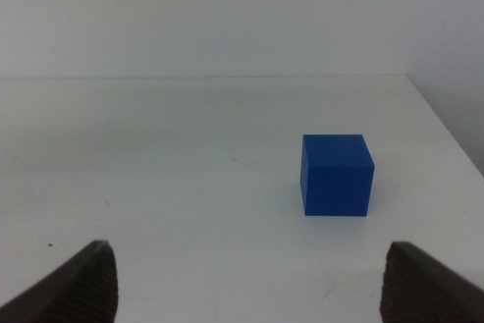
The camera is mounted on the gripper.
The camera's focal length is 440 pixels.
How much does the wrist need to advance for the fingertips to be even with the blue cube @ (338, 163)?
8.9 inches.
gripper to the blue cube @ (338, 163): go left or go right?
Right.
